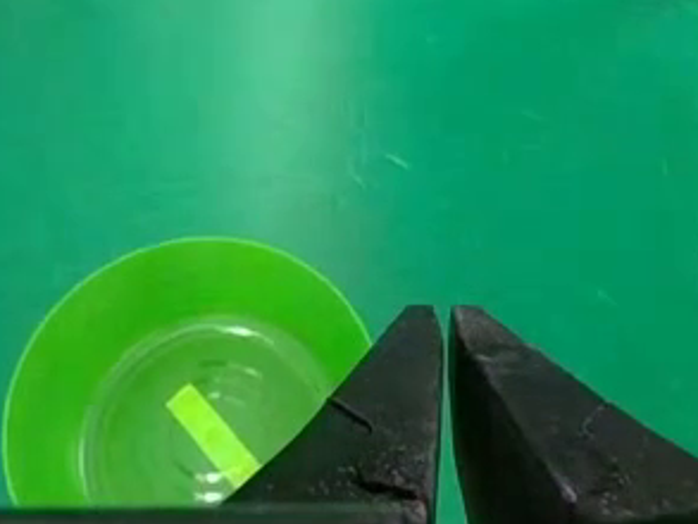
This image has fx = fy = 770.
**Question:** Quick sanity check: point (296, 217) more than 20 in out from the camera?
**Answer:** No

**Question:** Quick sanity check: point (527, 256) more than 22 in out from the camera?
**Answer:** No

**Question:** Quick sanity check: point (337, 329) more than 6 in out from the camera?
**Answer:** Yes

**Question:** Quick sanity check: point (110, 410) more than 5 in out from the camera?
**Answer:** Yes

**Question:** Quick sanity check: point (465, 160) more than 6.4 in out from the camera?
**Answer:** Yes

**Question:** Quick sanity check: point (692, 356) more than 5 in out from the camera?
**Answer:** Yes

